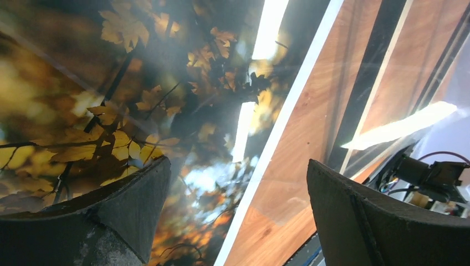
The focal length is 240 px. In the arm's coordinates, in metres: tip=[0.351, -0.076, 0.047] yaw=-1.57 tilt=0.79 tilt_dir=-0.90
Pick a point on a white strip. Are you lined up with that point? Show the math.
White strip: at (322, 30)
Where the gripper would land if lowered vertically: (210, 145)
Error right in the picture: about 0.109 m
Error up in the picture: about 0.076 m
Picture right, in the arm's axes = (cos(yaw), sin(yaw)) = (cos(-1.57), sin(-1.57)) = (0.001, -1.000)
Picture up, in the arm's axes = (-sin(yaw), cos(yaw)) = (1.000, 0.001)
Move = error right * picture right + error up * picture up = 0.109 * (0.001, -1.000) + 0.076 * (1.000, 0.001) = (0.076, -0.109) m
New position = tip + move = (0.351, -0.076) + (0.076, -0.109) = (0.427, -0.185) m
Length of the move = sqrt(0.076^2 + (-0.109)^2) = 0.133 m
Lined up (within 0.02 m)? 0.133 >= 0.02, so no
